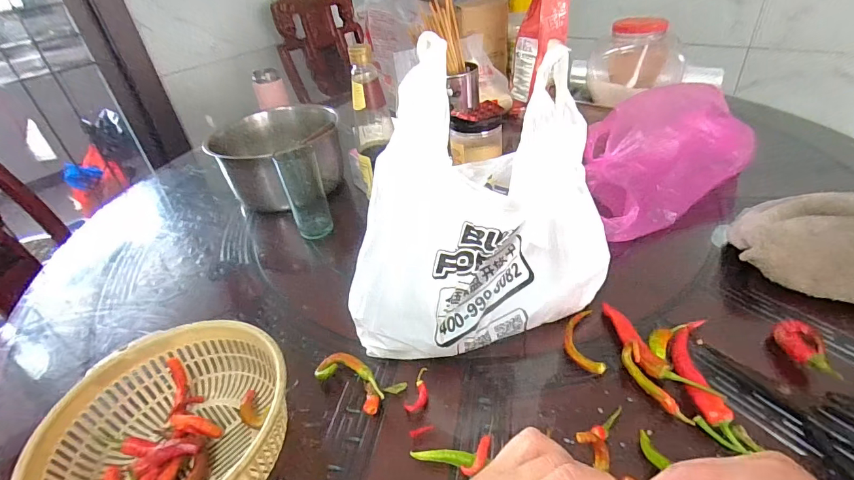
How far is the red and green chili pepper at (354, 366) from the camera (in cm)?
42.1
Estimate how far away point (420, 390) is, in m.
0.397
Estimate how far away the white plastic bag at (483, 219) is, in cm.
40.8
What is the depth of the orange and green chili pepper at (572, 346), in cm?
42.8
